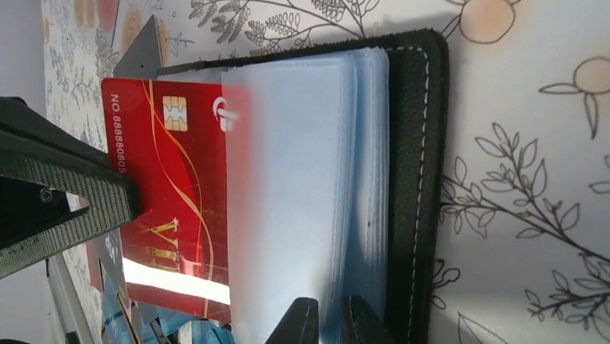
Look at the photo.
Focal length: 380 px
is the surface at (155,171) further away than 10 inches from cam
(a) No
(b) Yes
(a) No
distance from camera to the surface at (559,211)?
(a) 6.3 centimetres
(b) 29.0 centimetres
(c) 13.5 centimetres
(a) 6.3 centimetres
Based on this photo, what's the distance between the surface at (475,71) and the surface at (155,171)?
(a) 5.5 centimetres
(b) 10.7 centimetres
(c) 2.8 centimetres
(b) 10.7 centimetres
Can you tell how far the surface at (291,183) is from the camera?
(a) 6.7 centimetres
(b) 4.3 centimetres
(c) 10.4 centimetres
(c) 10.4 centimetres
